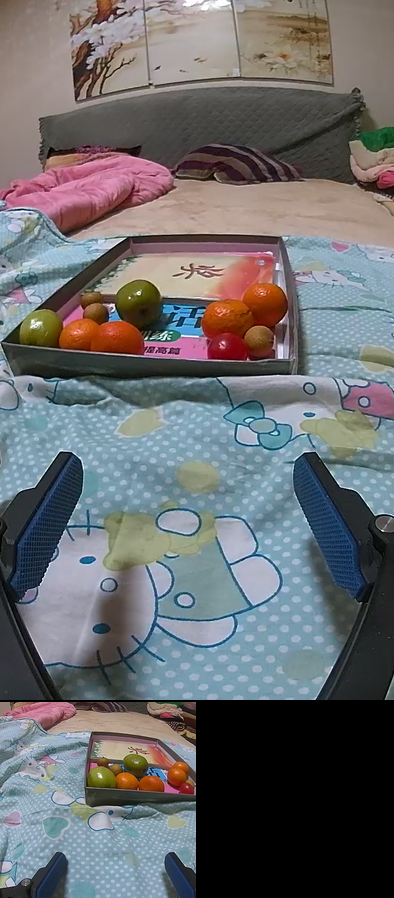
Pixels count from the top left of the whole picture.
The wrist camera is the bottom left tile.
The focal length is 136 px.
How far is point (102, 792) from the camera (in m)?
0.172
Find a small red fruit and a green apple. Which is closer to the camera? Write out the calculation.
Small red fruit: pixel (186, 788), depth: about 22.0 cm
Green apple: pixel (102, 777), depth: about 17.9 cm
Comparison: 17.9 < 22.0
Closer: green apple
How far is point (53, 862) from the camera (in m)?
0.091
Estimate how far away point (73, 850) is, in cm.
12.9
